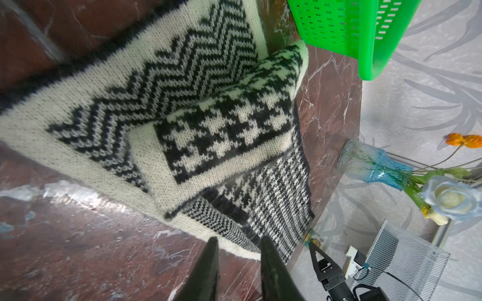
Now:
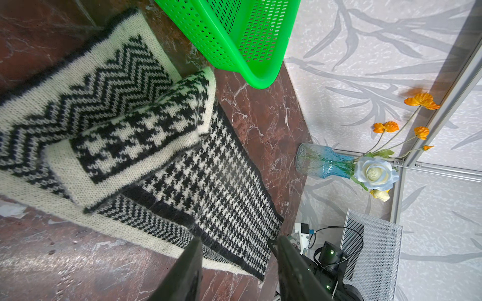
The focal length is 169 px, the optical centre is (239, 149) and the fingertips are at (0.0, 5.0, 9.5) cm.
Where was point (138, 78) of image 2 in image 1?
[226, 47]
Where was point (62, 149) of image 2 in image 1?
[147, 137]
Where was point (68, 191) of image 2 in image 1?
[151, 191]
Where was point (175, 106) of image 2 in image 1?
[274, 95]
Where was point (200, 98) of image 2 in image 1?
[295, 84]
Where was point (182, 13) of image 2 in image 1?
out of view
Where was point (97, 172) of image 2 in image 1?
[181, 171]
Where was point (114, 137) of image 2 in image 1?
[204, 128]
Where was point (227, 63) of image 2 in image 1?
[330, 39]
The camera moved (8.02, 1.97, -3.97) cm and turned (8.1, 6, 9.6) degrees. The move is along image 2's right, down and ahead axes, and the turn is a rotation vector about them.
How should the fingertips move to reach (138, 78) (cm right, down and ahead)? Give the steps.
Same point in image 1: (226, 47)
Lens distortion: small
With the camera's turn undone = (226, 47) rotated by (-8.1, -6, -9.6) degrees = (195, 80)
Shift in x = 195 - 138 = 57 px
Pixels from centre = 195 - 239 = -44 px
Depth = (focal length * move right - pixels from centre * move ahead) / shift = (169 * 8.02 - (-44) * (-3.97)) / 57 = (1355.38 - 174.68) / 57 = 1180.7 / 57 = 20.7 cm
Right of the camera: about -12.4 cm
Down from the camera: about -8.2 cm
From the fingertips = (right, down, depth) - fingertips = (-12.4, -8.2, 20.7) - (0.0, 5.0, 9.5) = (-12.4, -13.2, 11.2) cm
Between the fingers? no
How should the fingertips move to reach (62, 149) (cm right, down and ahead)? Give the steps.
Same point in image 1: (147, 137)
Lens distortion: small
With the camera's turn undone = (147, 137) rotated by (-8.1, -6, -9.6) degrees = (123, 179)
Shift in x = 123 - 62 = 61 px
Pixels from centre = 123 - 239 = -116 px
Depth = (focal length * move right - pixels from centre * move ahead) / shift = (169 * 8.02 - (-116) * (-3.97)) / 61 = (1355.38 - 460.52) / 61 = 894.86 / 61 = 14.7 cm
Right of the camera = (x - centre x) * depth / focal length = (62 - 239) * 14.7 / 169 = -15.4 cm
Down from the camera = (y - centre y) * depth / focal length = (149 - 149) * 14.7 / 169 = 0.0 cm
From the fingertips = (right, down, depth) - fingertips = (-15.4, 0.0, 14.7) - (0.0, 5.0, 9.5) = (-15.4, -5.0, 5.2) cm
Between the fingers? no
